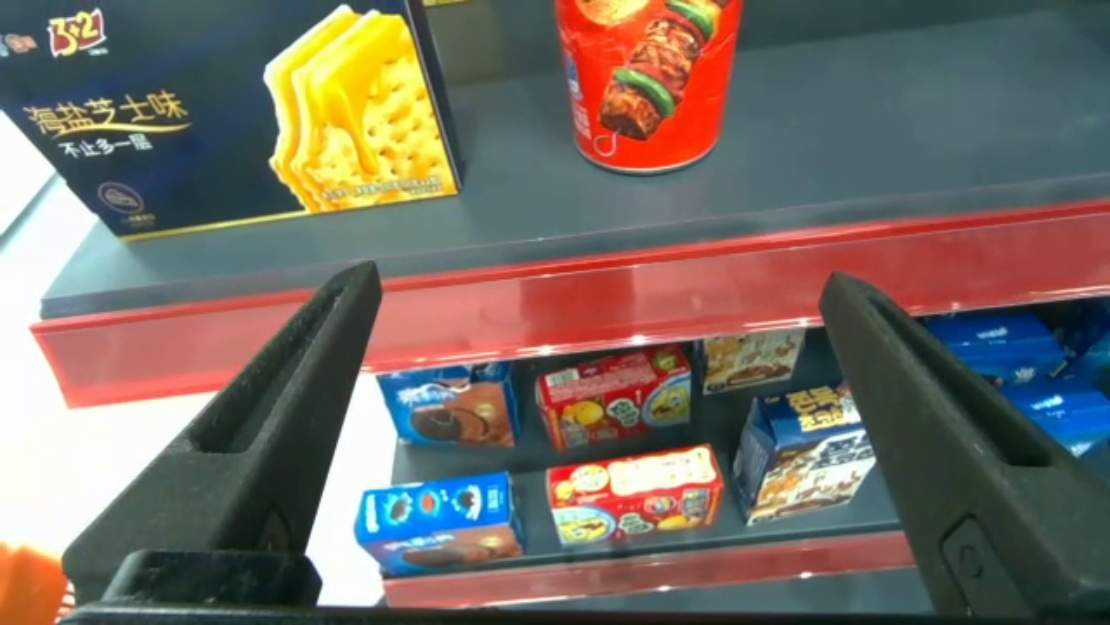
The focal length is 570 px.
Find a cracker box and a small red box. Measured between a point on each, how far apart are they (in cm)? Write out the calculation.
Cracker box: pixel (621, 497), depth ≈ 47.0 cm
Small red box: pixel (618, 396), depth ≈ 53.1 cm
Offset across the image ≈ 7.6 cm
Depth offset = 53.1 − 47.0 = 6.1 cm
Straight-line distance = √(offset across the image² + depth offset²) = √(7.6² + 6.1²) = 9.7 cm
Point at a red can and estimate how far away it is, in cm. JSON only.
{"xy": [649, 49], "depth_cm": 20.5}
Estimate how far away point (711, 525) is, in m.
0.514
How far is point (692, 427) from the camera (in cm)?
57.1
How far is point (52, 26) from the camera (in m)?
0.195
